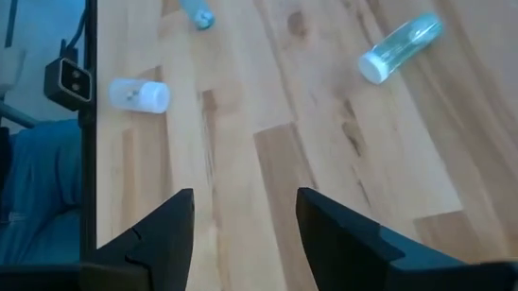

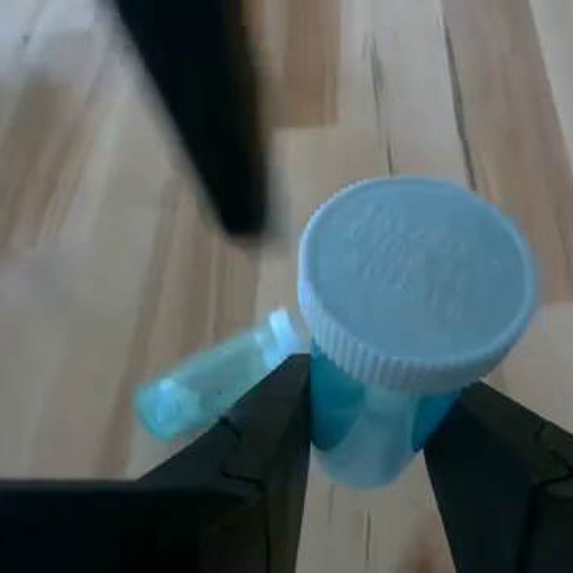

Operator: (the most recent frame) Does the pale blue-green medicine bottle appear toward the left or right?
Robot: right
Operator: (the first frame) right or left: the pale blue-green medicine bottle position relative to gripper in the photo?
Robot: right
